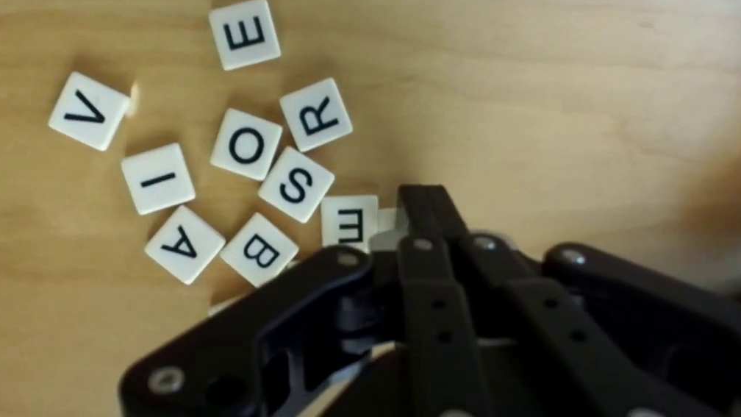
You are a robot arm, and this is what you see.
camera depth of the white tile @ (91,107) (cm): 16
